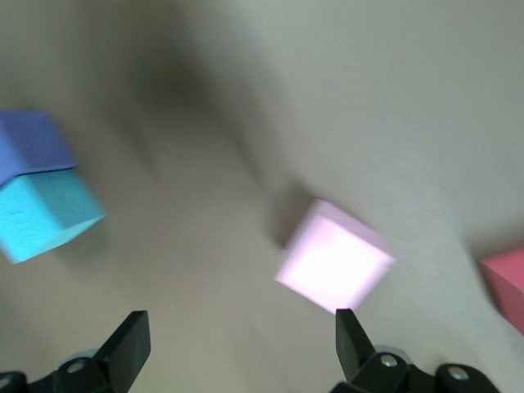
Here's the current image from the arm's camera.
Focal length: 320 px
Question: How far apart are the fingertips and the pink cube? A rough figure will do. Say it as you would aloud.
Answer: Ninety-three millimetres.

